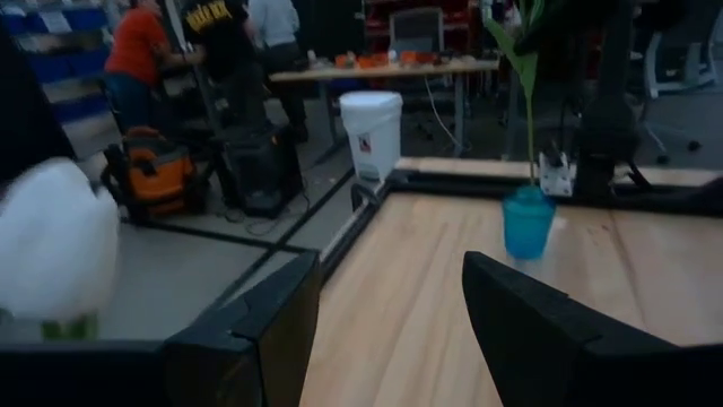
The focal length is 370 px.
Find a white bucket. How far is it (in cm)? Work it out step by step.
Position in the image: (369, 107)
Opposite edges: (371, 92), (371, 178)
Size in the image = 178 - 92 = 86 px
True size ≈ 60.6 cm
Depth = focal length × true size / size in the image = 370 × 60.6 / 86 = 260.7 cm
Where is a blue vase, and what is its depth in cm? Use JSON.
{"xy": [528, 207], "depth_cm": 48.0}
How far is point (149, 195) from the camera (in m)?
2.43
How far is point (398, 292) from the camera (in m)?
0.50
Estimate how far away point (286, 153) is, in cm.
250.7
